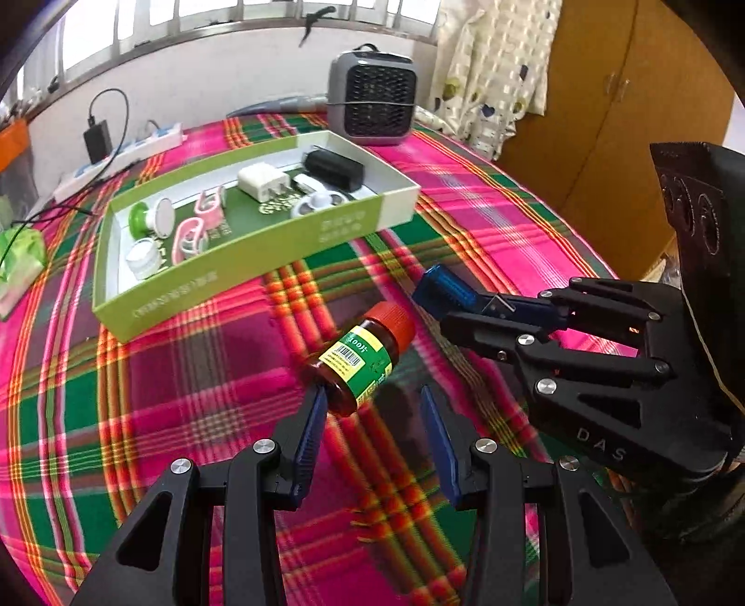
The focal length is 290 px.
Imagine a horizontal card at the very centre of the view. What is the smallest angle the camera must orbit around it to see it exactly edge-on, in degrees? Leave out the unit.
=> 51
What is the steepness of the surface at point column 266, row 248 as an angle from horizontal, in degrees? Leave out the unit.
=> 88
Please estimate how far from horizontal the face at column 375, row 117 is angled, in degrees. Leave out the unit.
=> 84
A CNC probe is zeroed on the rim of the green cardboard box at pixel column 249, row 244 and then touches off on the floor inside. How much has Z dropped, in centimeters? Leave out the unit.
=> 3.3
